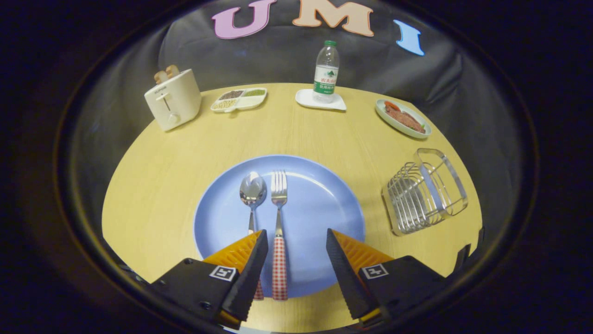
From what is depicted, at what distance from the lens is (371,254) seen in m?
0.088

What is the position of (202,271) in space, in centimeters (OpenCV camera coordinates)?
(-5.8, 6.7, 5.7)

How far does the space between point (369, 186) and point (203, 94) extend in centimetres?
67.9

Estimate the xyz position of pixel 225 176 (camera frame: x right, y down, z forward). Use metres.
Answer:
(-0.102, 0.006, 0.196)

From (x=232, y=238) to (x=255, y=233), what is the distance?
0.182 ft

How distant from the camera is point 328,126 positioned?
334mm

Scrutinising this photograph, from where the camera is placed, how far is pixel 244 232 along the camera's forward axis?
0.564 feet

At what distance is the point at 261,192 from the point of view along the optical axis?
203 millimetres

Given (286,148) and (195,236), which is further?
(286,148)

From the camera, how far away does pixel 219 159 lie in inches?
9.98

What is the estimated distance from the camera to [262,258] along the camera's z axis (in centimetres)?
11.6

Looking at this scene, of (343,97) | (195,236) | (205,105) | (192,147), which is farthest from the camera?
(343,97)

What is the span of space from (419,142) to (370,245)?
36.6 centimetres

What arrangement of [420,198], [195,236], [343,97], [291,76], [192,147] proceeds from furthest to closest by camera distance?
1. [291,76]
2. [343,97]
3. [192,147]
4. [420,198]
5. [195,236]

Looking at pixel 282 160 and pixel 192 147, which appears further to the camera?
pixel 192 147

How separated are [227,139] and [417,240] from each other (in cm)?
41.5

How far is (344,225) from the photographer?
179 mm

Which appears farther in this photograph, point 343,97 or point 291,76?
point 291,76

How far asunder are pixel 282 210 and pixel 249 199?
0.156 feet

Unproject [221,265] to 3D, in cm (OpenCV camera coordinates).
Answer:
(-5.3, 7.2, 7.6)

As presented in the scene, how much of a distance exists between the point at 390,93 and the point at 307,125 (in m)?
0.596

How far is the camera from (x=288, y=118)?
1.120 ft

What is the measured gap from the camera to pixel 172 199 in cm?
19.6
